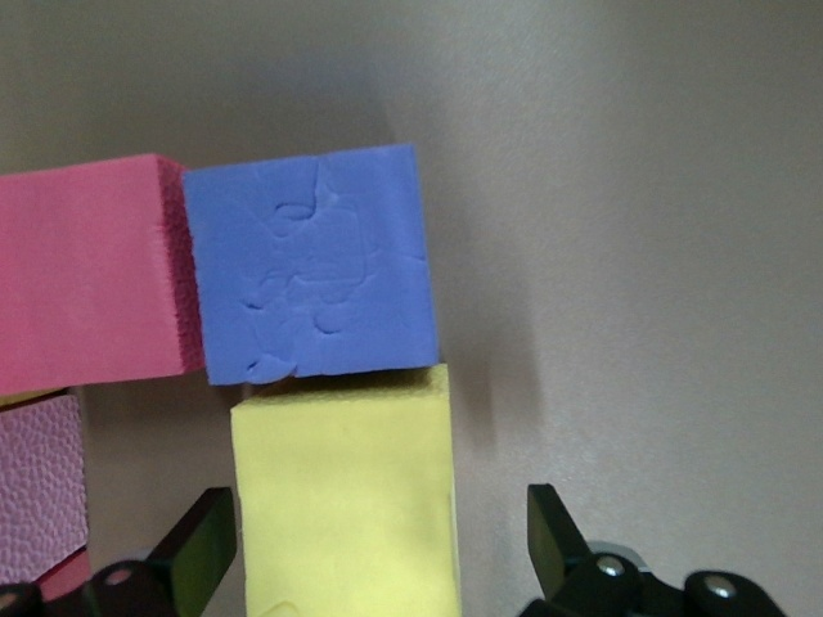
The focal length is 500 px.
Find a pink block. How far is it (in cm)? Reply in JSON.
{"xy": [39, 489], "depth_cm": 17.6}
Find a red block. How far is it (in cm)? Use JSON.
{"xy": [85, 291], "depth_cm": 13.5}
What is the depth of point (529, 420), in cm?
18.9
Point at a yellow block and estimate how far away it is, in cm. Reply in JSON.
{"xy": [347, 496], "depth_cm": 13.5}
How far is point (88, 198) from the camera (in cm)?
13.4
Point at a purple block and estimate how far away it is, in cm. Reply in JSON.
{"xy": [310, 264], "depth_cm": 13.2}
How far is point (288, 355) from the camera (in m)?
0.133
